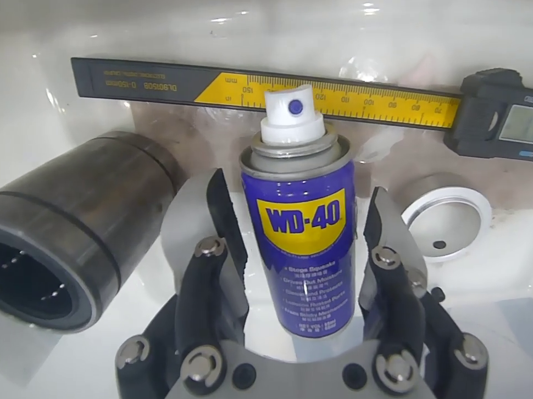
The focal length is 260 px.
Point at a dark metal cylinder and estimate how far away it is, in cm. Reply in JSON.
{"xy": [59, 229], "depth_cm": 7.0}
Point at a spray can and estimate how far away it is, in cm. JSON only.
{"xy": [300, 229], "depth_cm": 9.7}
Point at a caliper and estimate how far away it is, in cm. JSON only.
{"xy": [337, 102], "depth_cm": 10.9}
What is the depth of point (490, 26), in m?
0.100
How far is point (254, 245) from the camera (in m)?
0.158
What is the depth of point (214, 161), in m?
0.129
